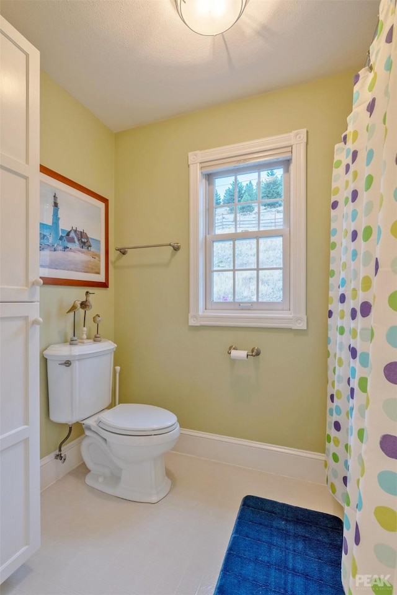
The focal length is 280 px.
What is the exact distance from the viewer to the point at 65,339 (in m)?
1.77

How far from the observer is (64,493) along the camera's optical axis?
1563 mm

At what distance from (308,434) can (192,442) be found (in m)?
0.79

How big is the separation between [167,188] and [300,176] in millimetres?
938

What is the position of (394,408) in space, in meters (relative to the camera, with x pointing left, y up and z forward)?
(-0.45, -0.25, 0.63)

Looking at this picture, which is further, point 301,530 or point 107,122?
point 107,122

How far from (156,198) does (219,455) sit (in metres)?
1.91

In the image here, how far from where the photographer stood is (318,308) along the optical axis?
1.70 metres

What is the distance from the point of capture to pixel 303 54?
59.6 inches

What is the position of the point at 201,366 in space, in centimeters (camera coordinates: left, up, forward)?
(-2, -49, 197)

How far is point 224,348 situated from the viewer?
191cm

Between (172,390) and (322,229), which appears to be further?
(172,390)

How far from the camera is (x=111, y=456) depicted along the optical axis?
1.56 meters

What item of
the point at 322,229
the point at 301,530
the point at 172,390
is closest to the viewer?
the point at 301,530

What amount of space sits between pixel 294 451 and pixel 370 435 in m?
1.27

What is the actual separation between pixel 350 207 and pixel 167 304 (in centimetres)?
135

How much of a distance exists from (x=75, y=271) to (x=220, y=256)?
1.00 metres

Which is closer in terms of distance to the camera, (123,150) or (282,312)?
(282,312)

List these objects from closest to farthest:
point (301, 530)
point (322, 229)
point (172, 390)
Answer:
point (301, 530)
point (322, 229)
point (172, 390)

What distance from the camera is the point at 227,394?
1.90 metres

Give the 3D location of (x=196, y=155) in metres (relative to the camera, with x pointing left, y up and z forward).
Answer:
(0.01, 1.01, 1.97)

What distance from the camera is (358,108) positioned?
3.71 feet

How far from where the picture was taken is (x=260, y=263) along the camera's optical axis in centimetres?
191
